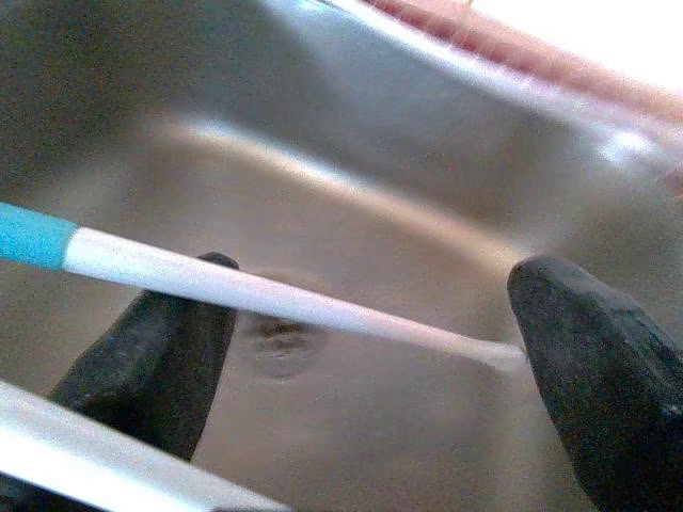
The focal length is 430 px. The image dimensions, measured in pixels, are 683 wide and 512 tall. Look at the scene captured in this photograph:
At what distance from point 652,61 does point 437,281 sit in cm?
22.1

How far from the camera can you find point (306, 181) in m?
0.365

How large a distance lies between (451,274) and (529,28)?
0.617 feet

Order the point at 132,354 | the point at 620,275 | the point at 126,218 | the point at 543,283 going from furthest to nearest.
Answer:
1. the point at 126,218
2. the point at 620,275
3. the point at 543,283
4. the point at 132,354

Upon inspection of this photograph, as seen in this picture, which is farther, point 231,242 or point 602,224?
point 231,242

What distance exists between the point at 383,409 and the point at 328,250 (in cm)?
12.6

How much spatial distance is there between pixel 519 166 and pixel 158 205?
26.6 cm

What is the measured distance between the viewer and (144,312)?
7.1cm

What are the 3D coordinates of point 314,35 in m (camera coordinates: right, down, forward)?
(-0.014, -0.141, 0.286)

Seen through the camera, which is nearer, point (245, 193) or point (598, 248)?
point (598, 248)

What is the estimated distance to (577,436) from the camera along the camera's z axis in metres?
0.075

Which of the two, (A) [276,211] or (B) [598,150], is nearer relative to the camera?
(B) [598,150]

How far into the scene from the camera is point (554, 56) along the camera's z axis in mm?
286

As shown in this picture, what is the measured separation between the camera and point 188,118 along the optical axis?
14.14 inches

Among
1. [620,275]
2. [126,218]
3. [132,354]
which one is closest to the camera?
[132,354]

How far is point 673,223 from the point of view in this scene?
22.9cm

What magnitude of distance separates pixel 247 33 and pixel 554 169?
22.8 cm

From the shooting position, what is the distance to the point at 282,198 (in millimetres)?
359

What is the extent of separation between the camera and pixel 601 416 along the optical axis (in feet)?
0.228

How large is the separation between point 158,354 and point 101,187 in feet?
1.005

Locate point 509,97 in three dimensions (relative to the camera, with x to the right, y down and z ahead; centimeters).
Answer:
(10.8, -9.5, 26.8)

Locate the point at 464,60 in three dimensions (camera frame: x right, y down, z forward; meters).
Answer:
(0.078, -0.116, 0.263)

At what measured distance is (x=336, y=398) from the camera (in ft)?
0.925
